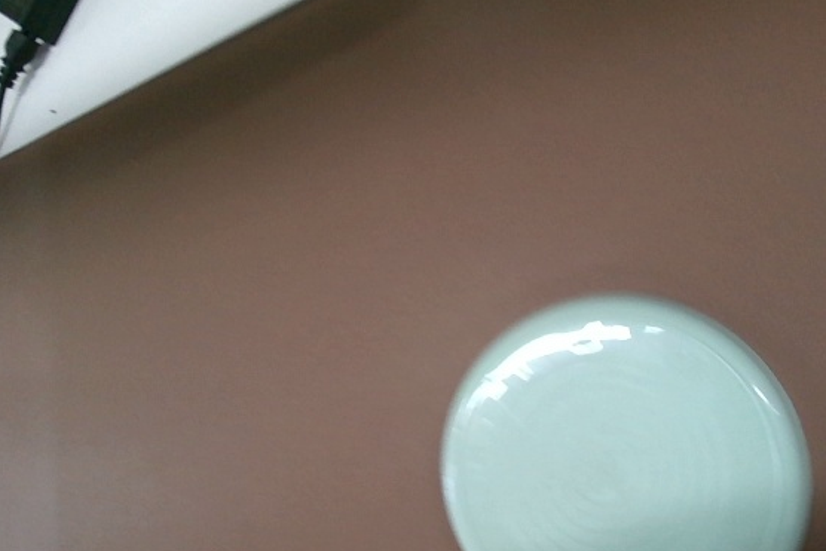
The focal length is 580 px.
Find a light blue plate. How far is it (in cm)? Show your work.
Position in the image: (618, 426)
Edge pixels: (442, 484), (806, 451)
Size in pixels = sqrt((806 - 442)^2 + (484 - 451)^2) = 365 px
Physical size: about 17.6 cm
Depth = focal length * physical size / size in pixels = 580 * 17.6 / 365 = 28.0 cm
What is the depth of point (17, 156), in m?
0.490
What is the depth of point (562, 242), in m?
0.318
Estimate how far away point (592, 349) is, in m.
0.292
